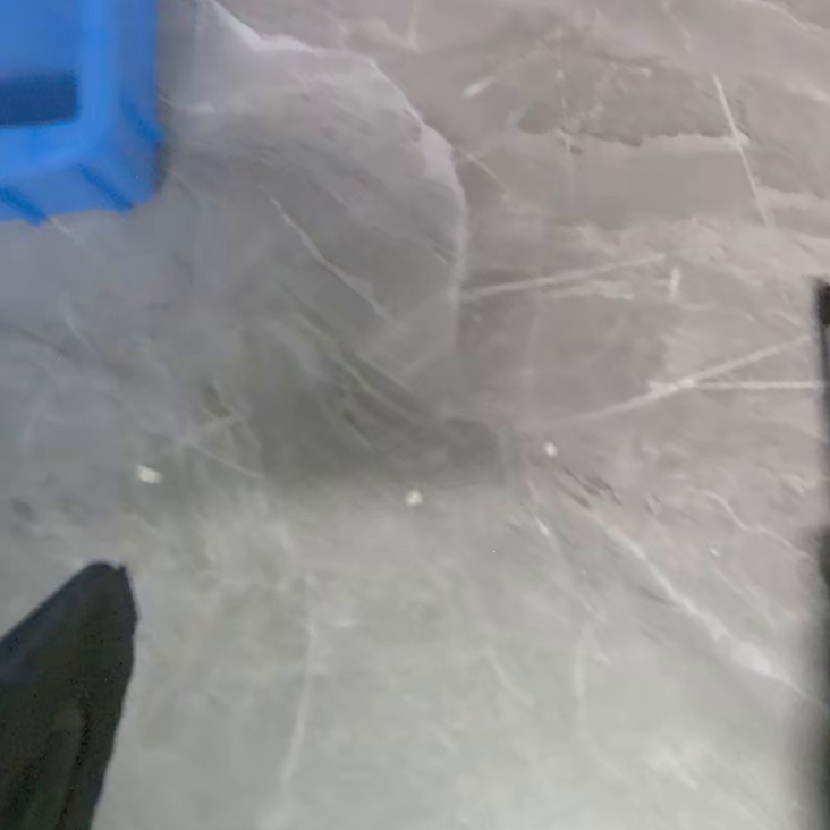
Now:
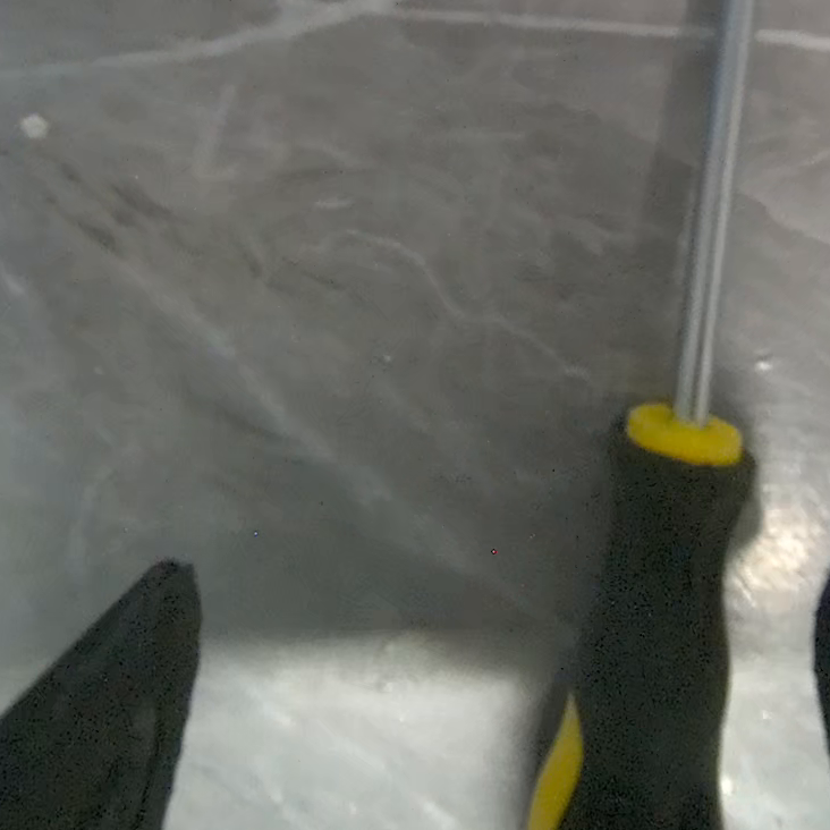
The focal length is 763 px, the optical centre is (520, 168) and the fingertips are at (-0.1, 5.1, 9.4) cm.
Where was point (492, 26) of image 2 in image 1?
[737, 388]
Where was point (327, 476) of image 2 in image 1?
[695, 623]
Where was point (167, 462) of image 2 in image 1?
[618, 621]
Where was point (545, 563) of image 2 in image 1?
[807, 668]
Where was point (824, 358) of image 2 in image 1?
out of view
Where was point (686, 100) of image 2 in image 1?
[823, 415]
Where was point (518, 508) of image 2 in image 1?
[789, 634]
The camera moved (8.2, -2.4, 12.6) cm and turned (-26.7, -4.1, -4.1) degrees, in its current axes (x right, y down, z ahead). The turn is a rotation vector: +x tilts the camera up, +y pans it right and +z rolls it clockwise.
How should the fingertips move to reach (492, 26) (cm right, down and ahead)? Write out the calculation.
Same point in image 1: (737, 388)
Lens distortion: small
Corrected for the turn = (737, 388) rotated by (26.7, 4.1, 4.1) degrees = (788, 43)
Shift in x = 788 − 492 = 296 px
Pixels from centre = 788 − 520 = 268 px
Depth = (focal length × move right − pixels from centre × move ahead) ÷ shift = (763 × 8.2 − 268 × 12.6) ÷ 296 = (6256.6 − 3376.8) ÷ 296 = 2879.8 ÷ 296 = 9.7 cm
Right of the camera = (x − centre x) × depth ÷ focal length = (492 − 520) × 9.7 ÷ 763 = -0.4 cm
Down from the camera = (y − centre y) × depth ÷ focal length = (26 − 168) × 9.7 ÷ 763 = -1.8 cm
Offset = (right, down, depth) − fingertips = (-0.4, -1.8, 9.7) − (-0.1, 5.1, 9.4) = (-0.3, -6.9, 0.3) cm
Between the fingers? no
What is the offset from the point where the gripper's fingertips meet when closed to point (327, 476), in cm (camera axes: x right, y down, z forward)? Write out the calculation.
Same point in image 1: (695, 623)
Lens distortion: small
Corrected for the turn = (695, 623) rotated by (26.7, 4.1, 4.1) degrees = (708, 238)
Shift in x = 708 − 327 = 381 px
Pixels from centre = 708 − 520 = 188 px
Depth = (focal length × move right − pixels from centre × move ahead) ÷ shift = (763 × 8.2 − 188 × 12.6) ÷ 381 = (6256.6 − 2368.8) ÷ 381 = 3887.8 ÷ 381 = 10.2 cm
Right of the camera ≈ -2.6 cm
Down from the camera ≈ 3.9 cm
Offset = (right, down, depth) − fingertips = (-2.6, 3.9, 10.2) − (-0.1, 5.1, 9.4) = (-2.5, -1.2, 0.8) cm
Between the fingers? maybe
